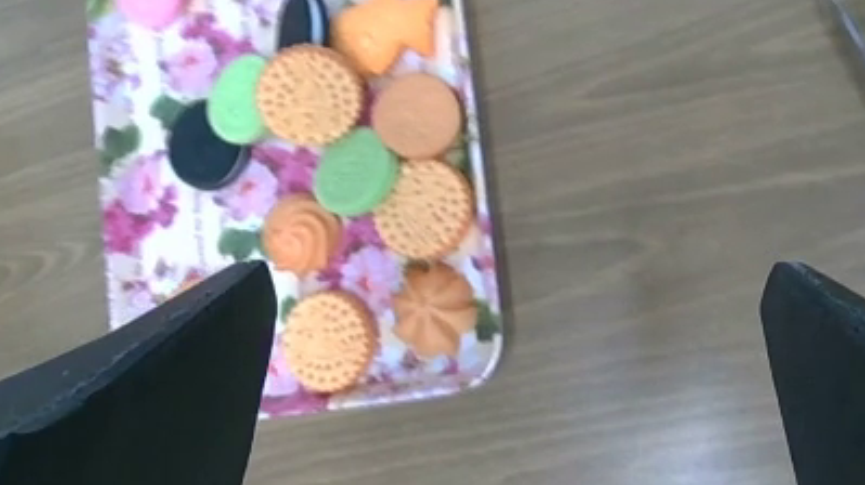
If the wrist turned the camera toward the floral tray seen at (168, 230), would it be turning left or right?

left

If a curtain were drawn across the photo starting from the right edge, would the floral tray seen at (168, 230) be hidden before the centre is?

no

